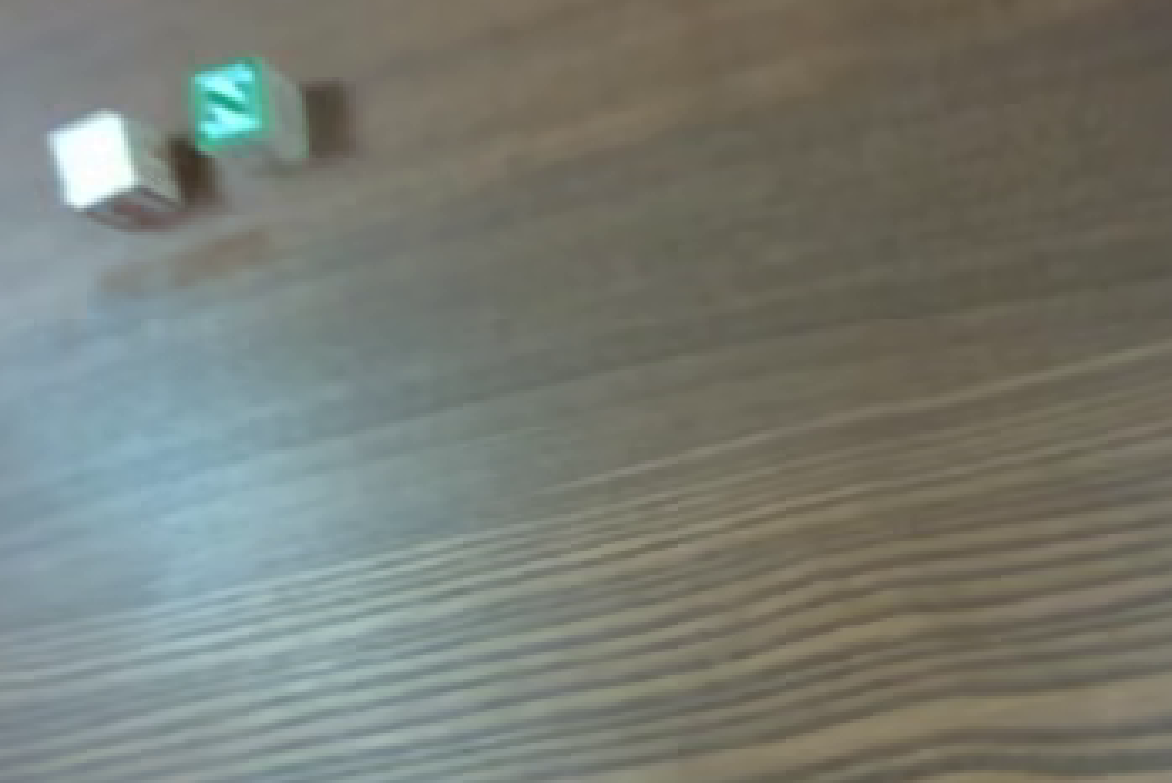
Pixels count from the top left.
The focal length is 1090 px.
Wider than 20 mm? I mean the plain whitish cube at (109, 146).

Yes

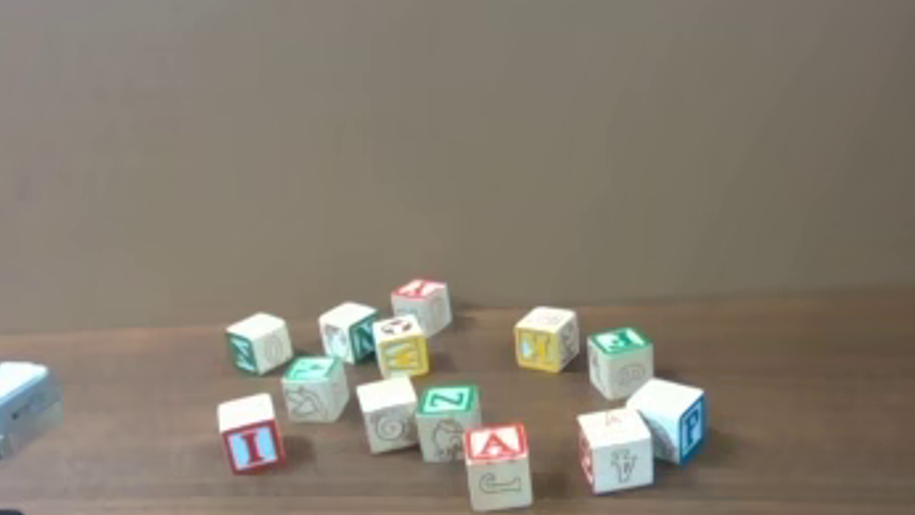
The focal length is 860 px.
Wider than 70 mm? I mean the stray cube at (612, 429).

No

